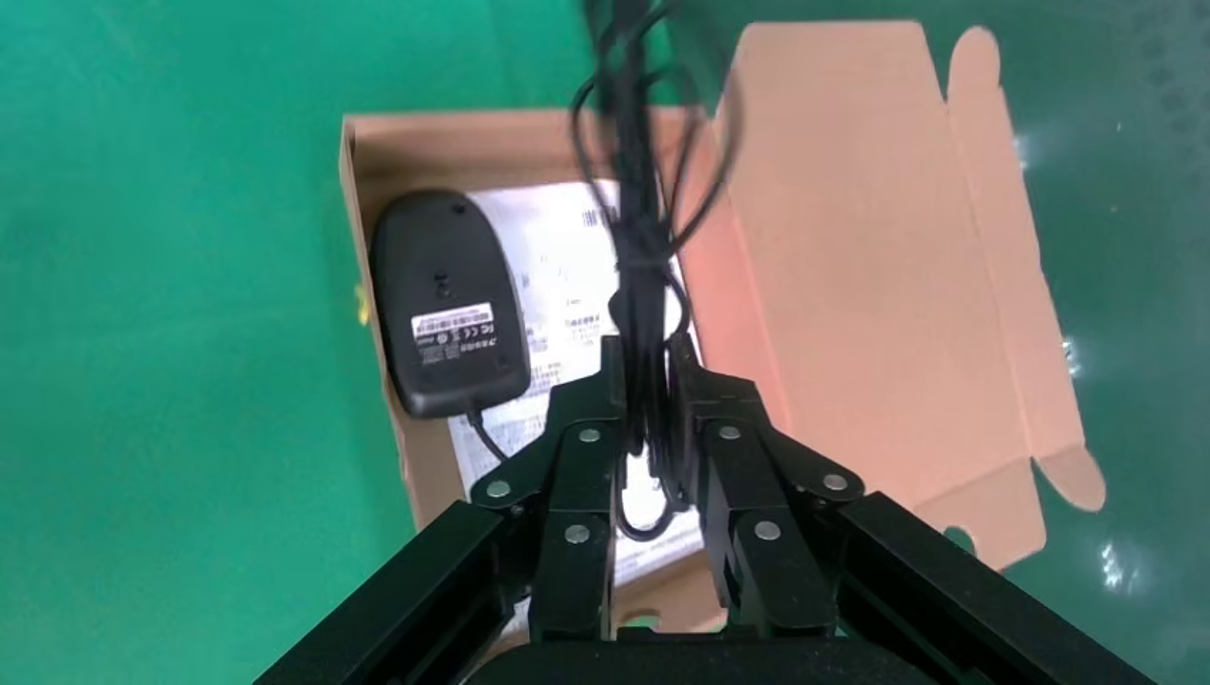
**How much length does the black mouse seen at 447,304 have, in cm?**
10.0 centimetres

**Roughly how far is the black mouse seen at 447,304 from the orange-pink box seen at 471,130 in the actual scene, in cm?**
8.0 centimetres

**which is nearer, the black mouse seen at 447,304 or the white leaflet seen at 572,270**
The black mouse

**To grasp the black mouse seen at 447,304, what opening width is needed, in cm?**
5.9 centimetres

**How far from the camera would you say the orange-pink box seen at 471,130 is, in cm?**
27.6 centimetres

